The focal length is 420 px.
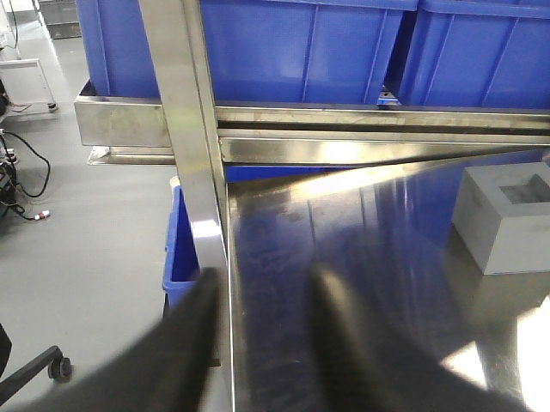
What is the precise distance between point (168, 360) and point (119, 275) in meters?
1.616

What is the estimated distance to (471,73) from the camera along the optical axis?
2.197 feet

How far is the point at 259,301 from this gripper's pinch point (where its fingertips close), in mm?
327

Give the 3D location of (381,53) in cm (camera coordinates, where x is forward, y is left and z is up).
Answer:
(64.5, -17.6, 20.5)

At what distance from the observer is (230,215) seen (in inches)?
21.97

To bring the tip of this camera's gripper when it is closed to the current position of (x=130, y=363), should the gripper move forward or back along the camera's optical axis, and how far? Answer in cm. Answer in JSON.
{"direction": "back", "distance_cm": 4.9}

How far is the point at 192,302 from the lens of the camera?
0.305 feet

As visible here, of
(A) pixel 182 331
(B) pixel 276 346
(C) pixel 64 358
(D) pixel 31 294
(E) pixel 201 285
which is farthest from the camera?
(D) pixel 31 294

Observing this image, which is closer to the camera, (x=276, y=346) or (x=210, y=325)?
(x=210, y=325)

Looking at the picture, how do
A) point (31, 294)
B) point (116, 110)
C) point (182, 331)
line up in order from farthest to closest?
point (31, 294) > point (116, 110) > point (182, 331)

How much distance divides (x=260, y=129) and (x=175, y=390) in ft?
1.882

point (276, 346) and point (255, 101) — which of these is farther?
point (255, 101)

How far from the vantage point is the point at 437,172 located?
2.004 feet

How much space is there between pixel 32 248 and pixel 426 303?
1.715m

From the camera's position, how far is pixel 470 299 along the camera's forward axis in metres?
0.422

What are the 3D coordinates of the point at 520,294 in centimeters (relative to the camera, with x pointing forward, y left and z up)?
(42.4, -25.3, -10.6)

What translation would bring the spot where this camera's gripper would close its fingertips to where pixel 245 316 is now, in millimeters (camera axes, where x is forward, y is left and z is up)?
(301, 21, -98)

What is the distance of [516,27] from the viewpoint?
2.062 ft

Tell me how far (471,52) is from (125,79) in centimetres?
52.4

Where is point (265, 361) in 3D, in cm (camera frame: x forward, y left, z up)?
(37.9, 0.0, -15.5)

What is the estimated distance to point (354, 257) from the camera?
48.0 cm

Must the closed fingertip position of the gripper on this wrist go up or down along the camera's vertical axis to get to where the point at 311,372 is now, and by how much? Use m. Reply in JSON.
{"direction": "down", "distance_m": 0.129}

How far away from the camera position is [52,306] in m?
1.472

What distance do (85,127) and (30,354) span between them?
105.2cm

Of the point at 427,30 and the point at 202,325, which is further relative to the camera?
the point at 427,30

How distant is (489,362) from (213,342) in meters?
0.354

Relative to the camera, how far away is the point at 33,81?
265.2 cm
